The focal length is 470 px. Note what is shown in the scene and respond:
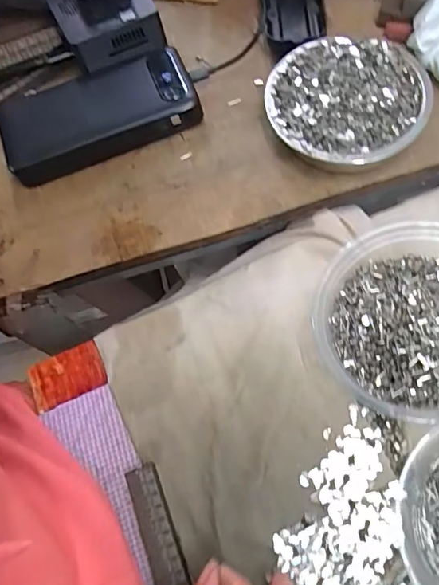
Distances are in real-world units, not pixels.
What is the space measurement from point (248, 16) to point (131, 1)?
103mm

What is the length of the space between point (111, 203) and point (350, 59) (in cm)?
21.5

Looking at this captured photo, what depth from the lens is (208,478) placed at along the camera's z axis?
1.017 feet

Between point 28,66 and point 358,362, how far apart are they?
37.1 centimetres

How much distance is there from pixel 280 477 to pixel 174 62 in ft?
1.08

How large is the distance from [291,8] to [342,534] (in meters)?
0.44

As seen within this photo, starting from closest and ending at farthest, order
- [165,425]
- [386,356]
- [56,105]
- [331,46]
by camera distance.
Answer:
1. [386,356]
2. [165,425]
3. [331,46]
4. [56,105]

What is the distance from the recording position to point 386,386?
0.29 meters

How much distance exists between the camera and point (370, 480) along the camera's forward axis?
29.0cm

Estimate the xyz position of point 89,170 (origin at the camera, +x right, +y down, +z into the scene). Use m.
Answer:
(-0.101, -0.097, 0.399)

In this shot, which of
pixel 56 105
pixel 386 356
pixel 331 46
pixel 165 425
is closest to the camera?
pixel 386 356

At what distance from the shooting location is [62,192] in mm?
402

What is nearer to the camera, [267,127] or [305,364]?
[305,364]

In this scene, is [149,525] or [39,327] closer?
[149,525]

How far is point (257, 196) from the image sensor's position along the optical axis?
361 millimetres

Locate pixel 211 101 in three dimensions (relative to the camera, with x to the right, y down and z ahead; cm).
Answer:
(-0.4, -16.2, 41.2)

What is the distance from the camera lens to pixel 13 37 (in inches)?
18.05

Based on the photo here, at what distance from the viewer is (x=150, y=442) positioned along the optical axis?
32.9cm

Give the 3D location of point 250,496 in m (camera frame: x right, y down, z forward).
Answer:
(0.021, 0.131, 0.301)

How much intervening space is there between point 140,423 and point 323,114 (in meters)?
0.26

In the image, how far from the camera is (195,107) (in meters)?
0.38

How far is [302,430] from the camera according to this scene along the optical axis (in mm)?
312

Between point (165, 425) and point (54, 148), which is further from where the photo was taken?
point (54, 148)
